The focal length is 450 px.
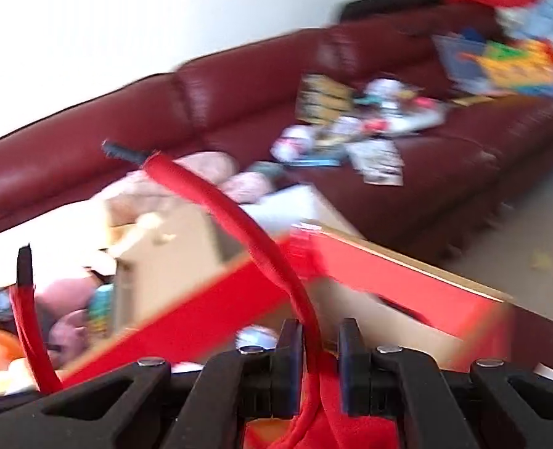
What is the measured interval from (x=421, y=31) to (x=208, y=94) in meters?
1.15

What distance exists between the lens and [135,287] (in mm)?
902

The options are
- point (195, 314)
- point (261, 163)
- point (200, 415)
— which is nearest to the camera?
point (200, 415)

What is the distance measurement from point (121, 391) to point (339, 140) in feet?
5.12

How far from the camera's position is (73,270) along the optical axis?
1017 millimetres

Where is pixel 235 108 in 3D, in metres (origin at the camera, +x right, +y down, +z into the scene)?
(-0.159, -0.433, 1.689)

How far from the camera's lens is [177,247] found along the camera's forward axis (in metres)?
0.91

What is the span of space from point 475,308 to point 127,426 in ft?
1.20

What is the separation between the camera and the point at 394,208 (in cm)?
128.0

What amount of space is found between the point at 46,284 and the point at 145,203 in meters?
0.38

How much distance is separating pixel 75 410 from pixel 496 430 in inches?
2.94

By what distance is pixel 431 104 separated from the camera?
5.519ft

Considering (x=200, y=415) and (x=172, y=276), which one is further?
(x=172, y=276)

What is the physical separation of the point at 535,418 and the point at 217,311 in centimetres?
45.5

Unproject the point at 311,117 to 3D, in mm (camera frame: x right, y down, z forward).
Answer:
(131, -408, 1727)

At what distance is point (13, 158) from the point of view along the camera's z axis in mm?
1317

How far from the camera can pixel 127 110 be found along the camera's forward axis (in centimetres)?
151.2

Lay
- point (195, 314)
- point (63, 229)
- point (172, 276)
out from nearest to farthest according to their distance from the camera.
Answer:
point (195, 314) < point (172, 276) < point (63, 229)

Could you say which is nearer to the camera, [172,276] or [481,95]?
[172,276]

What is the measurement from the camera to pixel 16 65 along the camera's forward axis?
1.44 metres

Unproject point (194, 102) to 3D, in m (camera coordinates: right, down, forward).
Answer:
(-0.305, -0.442, 1.631)

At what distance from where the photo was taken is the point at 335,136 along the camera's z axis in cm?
161.9
